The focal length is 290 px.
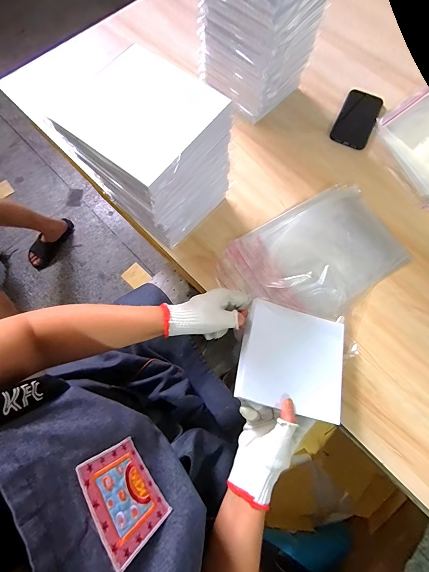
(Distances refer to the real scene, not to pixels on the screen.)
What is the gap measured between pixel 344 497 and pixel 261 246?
2.933 feet

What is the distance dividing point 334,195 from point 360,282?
179 millimetres

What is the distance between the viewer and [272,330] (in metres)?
0.450

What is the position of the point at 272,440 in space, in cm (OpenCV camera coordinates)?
(7.7, 20.7, 39.3)

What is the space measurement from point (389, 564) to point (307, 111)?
3.447 ft

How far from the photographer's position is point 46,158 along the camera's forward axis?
1.583 metres

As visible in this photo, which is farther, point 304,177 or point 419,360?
point 304,177

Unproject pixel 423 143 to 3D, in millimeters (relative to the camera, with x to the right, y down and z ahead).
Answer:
(442, -302, 623)

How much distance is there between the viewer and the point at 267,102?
0.597 meters

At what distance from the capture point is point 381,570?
691 mm

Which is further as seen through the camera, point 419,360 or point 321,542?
point 321,542

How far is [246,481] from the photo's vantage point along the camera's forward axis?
1.255 ft

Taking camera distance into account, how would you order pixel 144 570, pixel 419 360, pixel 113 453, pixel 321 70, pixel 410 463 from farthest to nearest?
pixel 321 70 → pixel 419 360 → pixel 410 463 → pixel 113 453 → pixel 144 570

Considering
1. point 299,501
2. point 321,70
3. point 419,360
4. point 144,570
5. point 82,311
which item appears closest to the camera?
point 144,570

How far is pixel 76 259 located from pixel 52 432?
1.275 meters

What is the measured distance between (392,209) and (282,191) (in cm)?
21.6

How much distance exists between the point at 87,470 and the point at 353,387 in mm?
399

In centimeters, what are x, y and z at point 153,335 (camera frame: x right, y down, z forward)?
(-8.8, 7.1, 42.7)

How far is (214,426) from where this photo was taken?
505mm

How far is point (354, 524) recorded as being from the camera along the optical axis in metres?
0.854

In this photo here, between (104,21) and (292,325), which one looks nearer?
(292,325)

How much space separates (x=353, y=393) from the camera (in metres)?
0.471

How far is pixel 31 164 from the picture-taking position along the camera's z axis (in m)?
1.537
